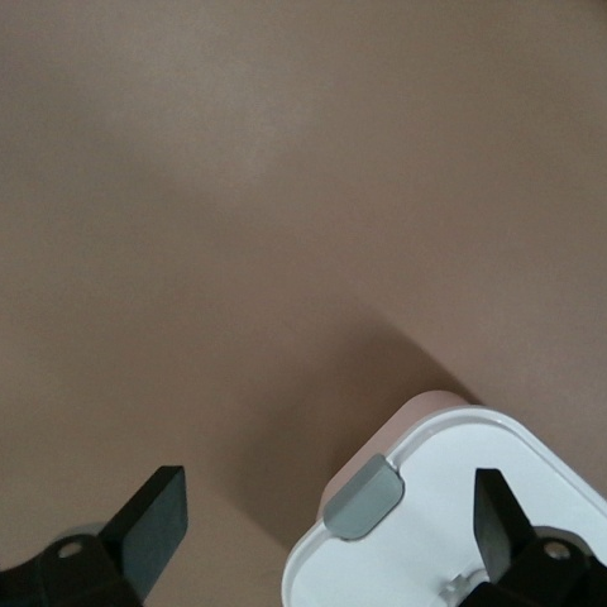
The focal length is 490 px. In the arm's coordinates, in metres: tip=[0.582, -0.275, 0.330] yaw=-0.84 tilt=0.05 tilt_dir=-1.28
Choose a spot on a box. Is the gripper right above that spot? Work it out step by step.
Box: at (508, 462)
Where the gripper would land: (336, 335)
Error right in the picture ≈ 0.125 m
Error up in the picture ≈ -0.073 m
Picture right, in the arm's axes = (cos(yaw), sin(yaw)) = (cos(-0.84), sin(-0.84)) = (0.667, -0.745)
Picture up, in the arm's axes = (-sin(yaw), cos(yaw)) = (0.745, 0.667)
Move = error right · picture right + error up · picture up = 0.125 · (0.667, -0.745) + (-0.073) · (0.745, 0.667) = (0.029, -0.142) m
Target = tip + move = (0.582, -0.275) + (0.029, -0.142) = (0.611, -0.417) m
Distance to move = √(0.029² + (-0.142)²) = 0.145 m
Lined up (within 0.02 m)? 0.145 ≥ 0.02, so no
